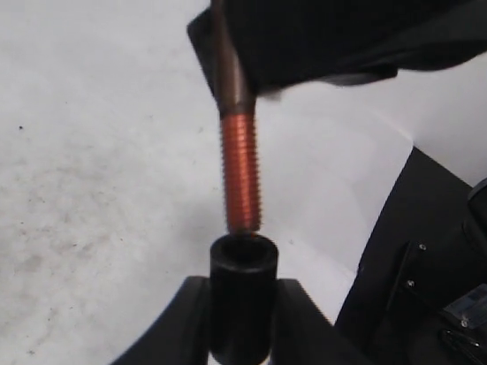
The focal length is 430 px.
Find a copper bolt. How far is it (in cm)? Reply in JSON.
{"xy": [235, 99], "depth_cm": 10.4}
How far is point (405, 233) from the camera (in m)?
0.559
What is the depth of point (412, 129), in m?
0.731
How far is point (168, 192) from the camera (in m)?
0.458
